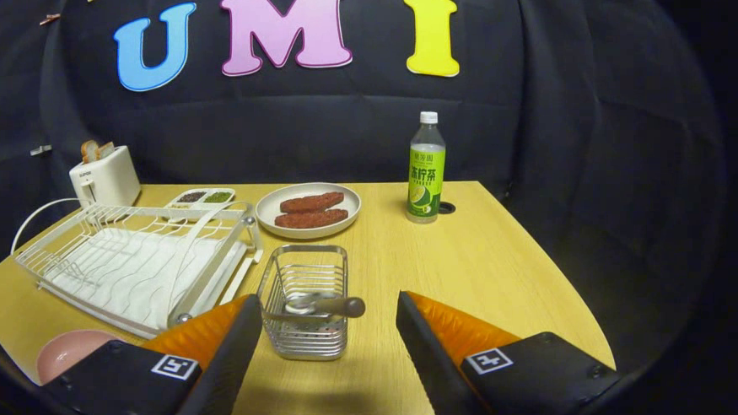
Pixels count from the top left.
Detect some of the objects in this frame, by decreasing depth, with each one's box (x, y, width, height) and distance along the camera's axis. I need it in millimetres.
white round plate: [256, 182, 105, 58], 557 mm
red brown sausage: [280, 191, 64, 22], 554 mm
white toaster: [69, 146, 71, 62], 510 mm
red brown sausage: [275, 209, 73, 20], 490 mm
green plastic bottle: [407, 111, 38, 113], 429 mm

